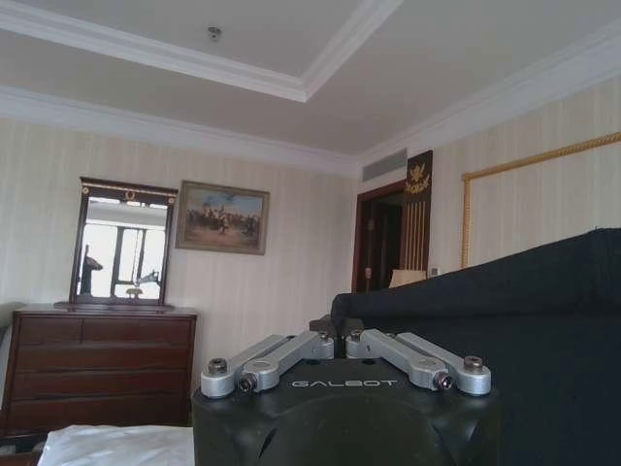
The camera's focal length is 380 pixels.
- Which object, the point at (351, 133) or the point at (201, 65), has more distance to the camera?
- the point at (351, 133)
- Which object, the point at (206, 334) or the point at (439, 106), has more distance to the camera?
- the point at (206, 334)
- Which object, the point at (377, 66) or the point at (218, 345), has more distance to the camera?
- the point at (218, 345)
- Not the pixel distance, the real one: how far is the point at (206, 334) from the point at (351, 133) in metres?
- 2.18 metres
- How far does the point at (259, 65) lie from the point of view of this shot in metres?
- 2.55 metres
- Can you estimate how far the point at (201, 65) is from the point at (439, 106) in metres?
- 1.67 metres
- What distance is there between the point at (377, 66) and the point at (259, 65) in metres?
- 0.81 metres
